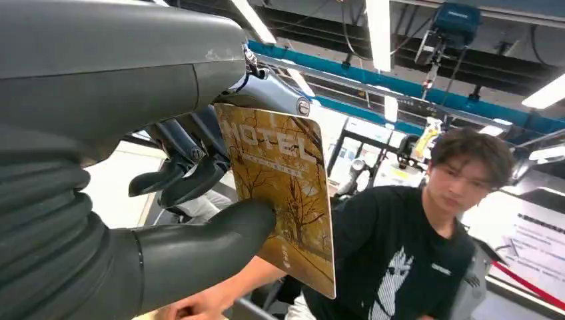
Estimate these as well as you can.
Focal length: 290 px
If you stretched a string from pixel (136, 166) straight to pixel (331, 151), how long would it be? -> 5.1 m
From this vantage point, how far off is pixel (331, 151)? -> 5.6 m
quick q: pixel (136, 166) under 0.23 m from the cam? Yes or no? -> no
